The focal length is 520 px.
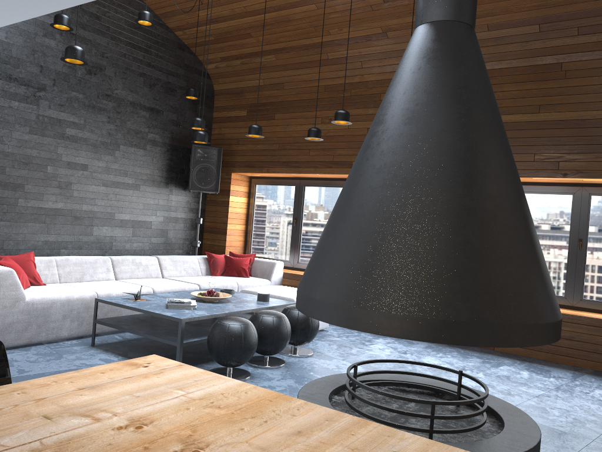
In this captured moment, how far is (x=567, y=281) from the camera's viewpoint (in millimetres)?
5910

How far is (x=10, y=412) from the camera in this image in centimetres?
128

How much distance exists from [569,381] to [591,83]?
3.05 m

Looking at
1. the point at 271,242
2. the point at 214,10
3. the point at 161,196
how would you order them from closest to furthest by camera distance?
the point at 214,10, the point at 161,196, the point at 271,242

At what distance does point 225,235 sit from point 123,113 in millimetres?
2359

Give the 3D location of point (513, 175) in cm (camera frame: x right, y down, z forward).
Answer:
(90, -21, 221)

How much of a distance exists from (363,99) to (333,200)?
5.09 ft

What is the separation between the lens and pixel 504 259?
200 centimetres

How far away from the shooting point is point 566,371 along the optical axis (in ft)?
16.9

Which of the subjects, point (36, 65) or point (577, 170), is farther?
point (36, 65)

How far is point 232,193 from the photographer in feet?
27.0

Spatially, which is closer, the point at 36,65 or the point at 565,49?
the point at 565,49

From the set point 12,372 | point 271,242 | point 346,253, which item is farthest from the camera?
point 271,242

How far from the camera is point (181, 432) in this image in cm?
124

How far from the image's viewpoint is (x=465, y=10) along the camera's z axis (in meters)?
2.35

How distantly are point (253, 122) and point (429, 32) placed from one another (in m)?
5.82

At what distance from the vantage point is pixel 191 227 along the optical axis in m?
8.24

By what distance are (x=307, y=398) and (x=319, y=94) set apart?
18.2 ft

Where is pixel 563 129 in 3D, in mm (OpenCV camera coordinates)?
(2808, -1023, 5578)

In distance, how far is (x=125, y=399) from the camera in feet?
4.68

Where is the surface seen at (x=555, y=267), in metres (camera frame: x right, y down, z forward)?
(2.93, 0.49, 5.99)

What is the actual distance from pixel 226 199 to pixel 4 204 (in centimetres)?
320

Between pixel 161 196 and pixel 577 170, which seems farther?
pixel 161 196
